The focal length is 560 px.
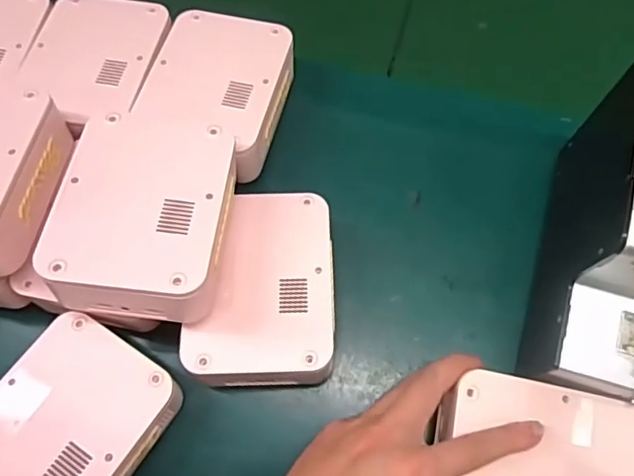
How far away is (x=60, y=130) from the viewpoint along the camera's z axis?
0.39m

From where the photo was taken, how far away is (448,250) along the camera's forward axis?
0.43m

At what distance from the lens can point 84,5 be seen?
46.0 cm

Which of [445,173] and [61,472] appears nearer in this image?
[61,472]

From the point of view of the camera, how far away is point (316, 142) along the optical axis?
17.98 inches

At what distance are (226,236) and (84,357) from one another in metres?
0.12

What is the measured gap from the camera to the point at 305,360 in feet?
1.15

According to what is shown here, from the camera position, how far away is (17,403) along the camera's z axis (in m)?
0.35

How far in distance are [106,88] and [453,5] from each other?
31.8 cm

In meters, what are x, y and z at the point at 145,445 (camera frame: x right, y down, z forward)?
(-0.112, 0.136, 0.366)

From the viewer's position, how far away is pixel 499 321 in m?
0.41

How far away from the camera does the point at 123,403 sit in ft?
1.17

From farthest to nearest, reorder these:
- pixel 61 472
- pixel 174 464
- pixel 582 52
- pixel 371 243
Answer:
pixel 582 52 > pixel 371 243 > pixel 174 464 > pixel 61 472

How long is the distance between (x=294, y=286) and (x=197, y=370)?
8.2 cm

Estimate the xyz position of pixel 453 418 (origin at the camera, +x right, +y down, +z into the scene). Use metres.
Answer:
(0.082, 0.109, 0.338)

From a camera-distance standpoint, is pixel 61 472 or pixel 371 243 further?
pixel 371 243

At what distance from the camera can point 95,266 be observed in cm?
31.5

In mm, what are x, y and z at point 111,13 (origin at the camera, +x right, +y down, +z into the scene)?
(-167, -183, 454)

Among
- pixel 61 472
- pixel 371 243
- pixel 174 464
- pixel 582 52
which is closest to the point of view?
pixel 61 472

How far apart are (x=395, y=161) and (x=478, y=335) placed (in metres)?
0.15

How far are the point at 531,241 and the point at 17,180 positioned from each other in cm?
36.1

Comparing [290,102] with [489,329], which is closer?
[489,329]

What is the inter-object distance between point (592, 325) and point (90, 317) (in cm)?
32.9
